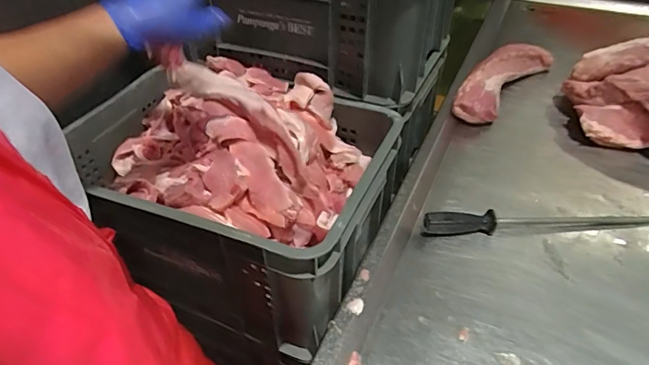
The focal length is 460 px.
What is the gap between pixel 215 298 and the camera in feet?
2.318

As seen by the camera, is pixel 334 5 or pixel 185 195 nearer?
pixel 185 195

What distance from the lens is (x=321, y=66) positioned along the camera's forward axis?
2.595ft

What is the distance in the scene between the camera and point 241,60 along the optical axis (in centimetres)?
86.7

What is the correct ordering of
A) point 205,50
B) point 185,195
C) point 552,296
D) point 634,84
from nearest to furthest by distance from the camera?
point 185,195, point 552,296, point 205,50, point 634,84

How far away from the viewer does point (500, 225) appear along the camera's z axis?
0.804 m

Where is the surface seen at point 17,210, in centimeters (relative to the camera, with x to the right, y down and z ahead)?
(-15.9, 1.5, 23.0)

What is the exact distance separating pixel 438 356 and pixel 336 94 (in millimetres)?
459

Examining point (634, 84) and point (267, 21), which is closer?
point (267, 21)

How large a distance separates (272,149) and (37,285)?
44.7 centimetres

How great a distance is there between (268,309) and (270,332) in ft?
0.178

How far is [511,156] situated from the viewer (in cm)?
96.7

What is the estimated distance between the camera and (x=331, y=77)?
0.823 metres

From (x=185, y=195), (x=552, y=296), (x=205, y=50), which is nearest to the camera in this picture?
(x=185, y=195)

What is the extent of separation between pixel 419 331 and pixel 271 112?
1.235 feet

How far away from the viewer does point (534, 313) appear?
2.223ft

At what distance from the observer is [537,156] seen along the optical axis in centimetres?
96.8

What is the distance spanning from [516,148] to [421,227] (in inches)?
13.56

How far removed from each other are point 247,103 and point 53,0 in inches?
18.66

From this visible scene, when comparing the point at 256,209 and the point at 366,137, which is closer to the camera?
the point at 256,209

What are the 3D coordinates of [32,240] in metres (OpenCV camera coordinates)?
(-0.153, 0.030, 0.232)

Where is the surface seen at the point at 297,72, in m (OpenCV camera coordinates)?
(-0.048, -0.195, 0.814)

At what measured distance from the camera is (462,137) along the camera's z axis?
1026 millimetres
